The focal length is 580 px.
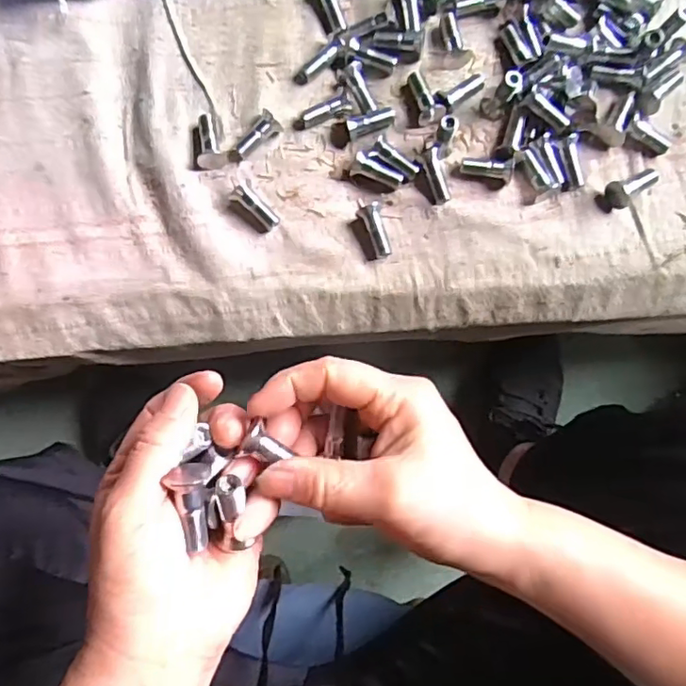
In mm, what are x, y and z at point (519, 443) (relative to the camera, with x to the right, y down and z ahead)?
(174, 99, 571)

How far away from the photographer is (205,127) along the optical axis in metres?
0.40

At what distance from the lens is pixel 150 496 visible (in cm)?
22.8

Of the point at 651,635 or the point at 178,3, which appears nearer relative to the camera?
the point at 651,635

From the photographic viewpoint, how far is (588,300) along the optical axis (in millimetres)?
416

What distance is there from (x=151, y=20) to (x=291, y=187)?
160mm

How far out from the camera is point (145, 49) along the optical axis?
41.2 centimetres

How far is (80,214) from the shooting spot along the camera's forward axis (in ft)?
1.31

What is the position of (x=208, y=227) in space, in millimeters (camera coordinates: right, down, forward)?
(-90, -77, 388)

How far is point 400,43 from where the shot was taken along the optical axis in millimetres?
406

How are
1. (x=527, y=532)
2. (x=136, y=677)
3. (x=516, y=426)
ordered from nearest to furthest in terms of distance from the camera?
(x=136, y=677)
(x=527, y=532)
(x=516, y=426)

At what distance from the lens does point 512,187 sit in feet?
1.33

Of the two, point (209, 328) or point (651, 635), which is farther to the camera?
point (209, 328)

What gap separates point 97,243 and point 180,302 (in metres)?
0.07

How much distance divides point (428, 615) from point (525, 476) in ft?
0.64

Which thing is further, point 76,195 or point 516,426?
point 516,426

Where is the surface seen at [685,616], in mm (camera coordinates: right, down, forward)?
(138, 110, 233)

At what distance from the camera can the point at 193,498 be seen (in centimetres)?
23.7

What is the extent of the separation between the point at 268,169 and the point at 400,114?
10.1 centimetres

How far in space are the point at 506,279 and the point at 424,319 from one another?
0.06 metres

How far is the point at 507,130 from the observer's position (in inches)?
15.90

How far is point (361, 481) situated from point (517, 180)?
0.27m

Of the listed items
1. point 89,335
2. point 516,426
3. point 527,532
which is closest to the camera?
point 527,532
